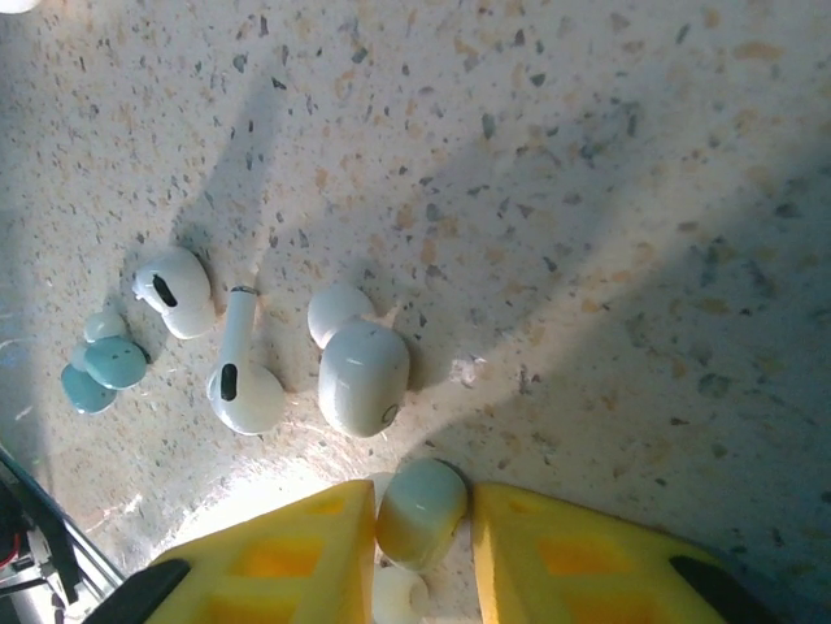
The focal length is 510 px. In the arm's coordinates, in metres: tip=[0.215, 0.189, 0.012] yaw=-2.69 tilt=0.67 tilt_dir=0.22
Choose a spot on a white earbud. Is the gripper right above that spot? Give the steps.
White earbud: at (365, 363)
Spot straight below the gripper: (424, 506)
Gap right in the image ≈ -0.008 m
Gap up in the image ≈ 0.029 m
Image right, in the arm's axes = (cos(yaw), sin(yaw)) = (cos(-2.69), sin(-2.69)) = (-0.900, -0.436)
Image up, in the arm's axes = (-sin(yaw), cos(yaw)) = (0.436, -0.900)
Move = gap right × image right + gap up × image up = -0.008 × (-0.900, -0.436) + 0.029 × (0.436, -0.900) = (0.020, -0.023) m
Goal = tip + move = (0.215, 0.189) + (0.020, -0.023) = (0.235, 0.166) m
Length of the move = √(0.020² + (-0.023)²) = 0.030 m
Lined up (within 0.02 m)? 0.030 ≥ 0.02, so no
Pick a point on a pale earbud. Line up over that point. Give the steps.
Pale earbud: at (174, 285)
Spot straight below the gripper: (424, 506)
Gap right in the image ≈ -0.068 m
Gap up in the image ≈ 0.033 m
Image right, in the arm's axes = (cos(yaw), sin(yaw)) = (cos(-2.69), sin(-2.69)) = (-0.900, -0.436)
Image up, in the arm's axes = (-sin(yaw), cos(yaw)) = (0.436, -0.900)
Move = gap right × image right + gap up × image up = -0.068 × (-0.900, -0.436) + 0.033 × (0.436, -0.900) = (0.076, 0.000) m
Goal = tip + move = (0.215, 0.189) + (0.076, 0.000) = (0.291, 0.189) m
Length of the move = √(0.076² + 0.000²) = 0.076 m
Lined up already (within 0.02 m)? 0.076 ≥ 0.02, so no
